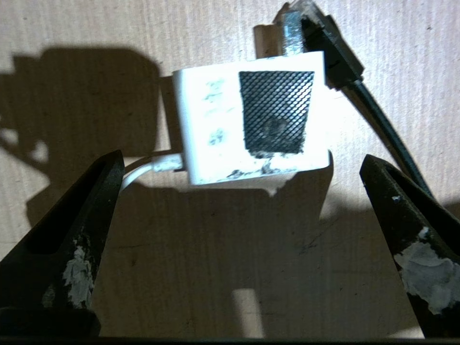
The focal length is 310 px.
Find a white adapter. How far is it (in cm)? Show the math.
Location: (253, 123)
Opposite edges: (249, 61), (264, 175)
Span in the image = sqrt((264 - 249)**2 + (175 - 61)**2) = 115 px
Real span ~ 4.4 cm
Depth = focal length * real span / span in the image = 310 * 4.4 / 115 = 11.9 cm
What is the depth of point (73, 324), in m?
0.057
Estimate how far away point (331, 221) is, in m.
0.160
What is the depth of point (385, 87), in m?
0.150
